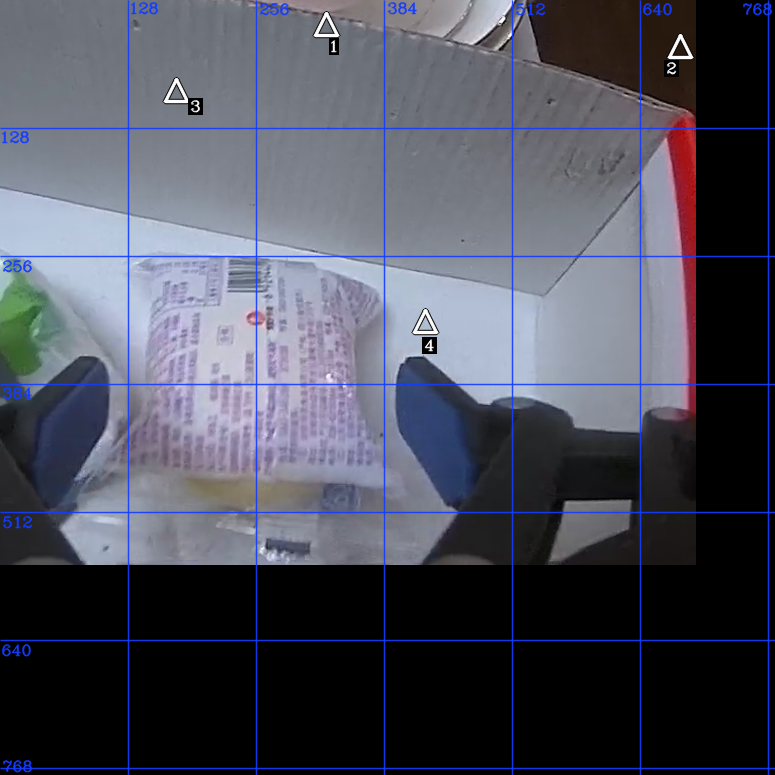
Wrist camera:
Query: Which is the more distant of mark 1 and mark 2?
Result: mark 2
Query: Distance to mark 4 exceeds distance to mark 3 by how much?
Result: ~0.062 meters
